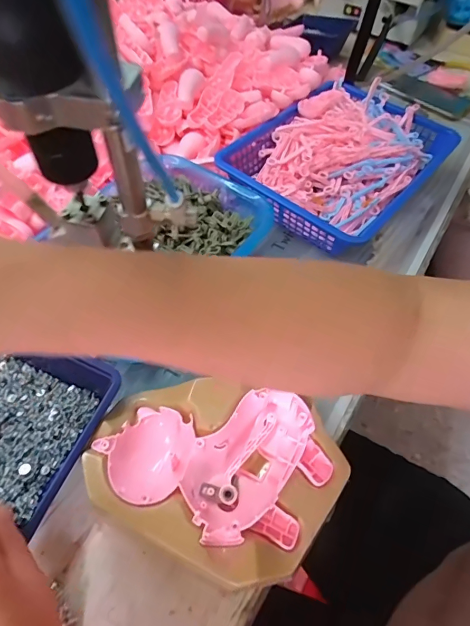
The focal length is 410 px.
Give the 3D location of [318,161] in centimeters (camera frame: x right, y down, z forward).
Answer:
(10.8, -19.8, 53.8)

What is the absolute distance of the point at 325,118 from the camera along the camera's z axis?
0.555 meters

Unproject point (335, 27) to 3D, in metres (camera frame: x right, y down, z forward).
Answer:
(0.191, -0.546, 0.784)

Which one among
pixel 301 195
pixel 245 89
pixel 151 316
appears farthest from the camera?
pixel 245 89

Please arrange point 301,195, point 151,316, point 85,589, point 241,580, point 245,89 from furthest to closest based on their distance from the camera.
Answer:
point 245,89, point 301,195, point 85,589, point 241,580, point 151,316

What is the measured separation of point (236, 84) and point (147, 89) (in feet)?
0.444

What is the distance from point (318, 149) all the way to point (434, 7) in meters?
0.451

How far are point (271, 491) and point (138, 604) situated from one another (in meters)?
0.124

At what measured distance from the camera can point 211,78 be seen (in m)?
0.559

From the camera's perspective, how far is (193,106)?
539 mm

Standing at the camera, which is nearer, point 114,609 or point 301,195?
point 114,609

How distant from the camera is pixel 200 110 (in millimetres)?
540

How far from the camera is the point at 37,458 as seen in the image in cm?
32.7

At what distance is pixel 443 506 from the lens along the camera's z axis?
1.592 feet

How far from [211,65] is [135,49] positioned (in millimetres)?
110

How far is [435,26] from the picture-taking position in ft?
2.634

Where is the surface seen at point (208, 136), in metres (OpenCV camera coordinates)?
(-0.036, -0.235, 0.540)

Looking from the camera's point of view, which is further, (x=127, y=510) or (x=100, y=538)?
(x=100, y=538)

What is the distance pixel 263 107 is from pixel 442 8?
1.586 feet

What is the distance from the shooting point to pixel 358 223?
51.6 cm

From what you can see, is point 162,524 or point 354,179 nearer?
point 162,524

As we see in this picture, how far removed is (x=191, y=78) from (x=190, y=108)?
3.8 centimetres

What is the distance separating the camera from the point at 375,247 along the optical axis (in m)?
0.520
